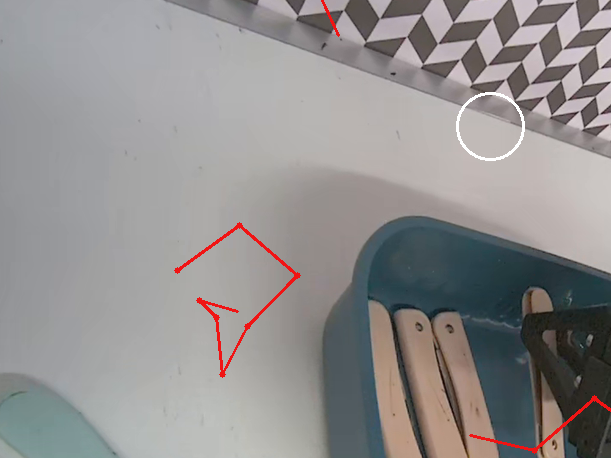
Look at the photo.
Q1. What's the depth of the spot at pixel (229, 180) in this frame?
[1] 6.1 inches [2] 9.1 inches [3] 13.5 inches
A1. 3

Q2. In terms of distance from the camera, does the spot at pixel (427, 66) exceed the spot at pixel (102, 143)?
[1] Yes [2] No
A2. 1

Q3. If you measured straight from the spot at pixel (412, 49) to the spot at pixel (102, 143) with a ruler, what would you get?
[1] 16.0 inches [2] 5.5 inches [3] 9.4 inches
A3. 3

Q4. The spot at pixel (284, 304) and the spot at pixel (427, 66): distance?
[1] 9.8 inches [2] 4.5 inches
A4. 1

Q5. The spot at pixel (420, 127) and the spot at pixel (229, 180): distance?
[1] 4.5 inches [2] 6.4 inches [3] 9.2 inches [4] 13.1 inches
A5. 2

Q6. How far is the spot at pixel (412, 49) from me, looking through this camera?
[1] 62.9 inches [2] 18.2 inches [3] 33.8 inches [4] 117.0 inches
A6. 2

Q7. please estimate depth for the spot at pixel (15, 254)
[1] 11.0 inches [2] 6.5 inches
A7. 1

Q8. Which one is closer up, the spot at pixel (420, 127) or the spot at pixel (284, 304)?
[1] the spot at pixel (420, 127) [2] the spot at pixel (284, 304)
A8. 2

